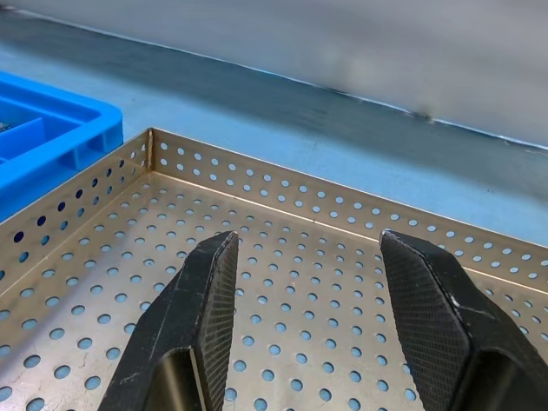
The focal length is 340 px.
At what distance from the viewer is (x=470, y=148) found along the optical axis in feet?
1.722

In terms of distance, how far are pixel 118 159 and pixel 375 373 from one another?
0.216 meters

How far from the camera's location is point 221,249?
0.084 meters

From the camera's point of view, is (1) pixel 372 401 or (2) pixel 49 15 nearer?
(1) pixel 372 401

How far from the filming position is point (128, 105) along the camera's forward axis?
0.400 m

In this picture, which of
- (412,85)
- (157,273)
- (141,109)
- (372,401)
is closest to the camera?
(372,401)

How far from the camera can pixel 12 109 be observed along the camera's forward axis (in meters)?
0.274

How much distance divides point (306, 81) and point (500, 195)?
0.355m

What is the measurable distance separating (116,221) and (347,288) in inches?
6.55

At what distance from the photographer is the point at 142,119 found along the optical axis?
0.380 metres

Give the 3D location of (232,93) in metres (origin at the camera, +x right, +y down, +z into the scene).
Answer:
(-0.062, -0.166, 0.504)

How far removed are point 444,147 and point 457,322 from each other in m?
0.503

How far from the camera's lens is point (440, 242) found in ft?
0.896

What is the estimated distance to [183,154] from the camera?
0.280m

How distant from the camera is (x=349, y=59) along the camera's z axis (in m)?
0.561

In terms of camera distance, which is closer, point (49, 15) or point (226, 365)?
point (226, 365)

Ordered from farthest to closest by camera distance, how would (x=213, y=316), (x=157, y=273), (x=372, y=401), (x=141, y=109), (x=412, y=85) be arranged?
(x=412, y=85) → (x=141, y=109) → (x=157, y=273) → (x=372, y=401) → (x=213, y=316)

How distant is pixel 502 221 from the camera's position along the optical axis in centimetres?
35.9

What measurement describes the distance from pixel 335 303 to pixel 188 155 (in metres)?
0.163

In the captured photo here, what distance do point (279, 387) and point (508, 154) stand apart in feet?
1.808

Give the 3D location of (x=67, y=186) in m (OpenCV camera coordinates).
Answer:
(-0.122, -0.011, 0.198)

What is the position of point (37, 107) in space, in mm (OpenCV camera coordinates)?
(-193, -80, 272)
